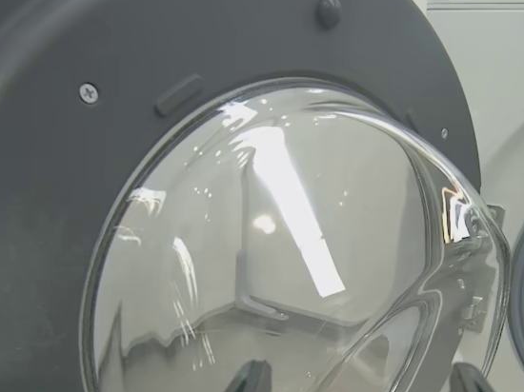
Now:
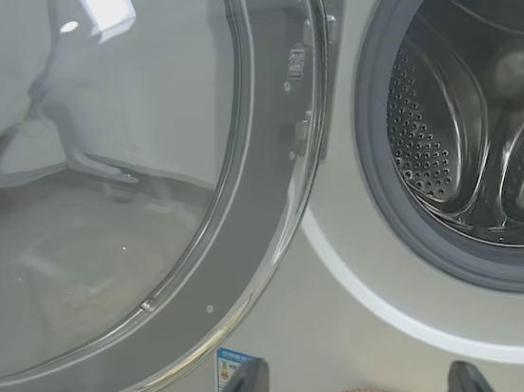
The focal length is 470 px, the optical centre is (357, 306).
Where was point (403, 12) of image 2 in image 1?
out of view
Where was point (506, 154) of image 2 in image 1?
out of view
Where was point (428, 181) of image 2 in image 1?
out of view
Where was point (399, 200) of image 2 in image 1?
out of view
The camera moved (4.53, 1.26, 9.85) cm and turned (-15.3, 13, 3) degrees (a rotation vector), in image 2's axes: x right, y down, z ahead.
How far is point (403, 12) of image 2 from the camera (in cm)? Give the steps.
Same point in image 1: out of view, so can't triangulate
Depth: about 36.3 cm
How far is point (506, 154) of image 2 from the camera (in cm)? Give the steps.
Same point in image 1: out of view, so can't triangulate
Depth: about 71.4 cm
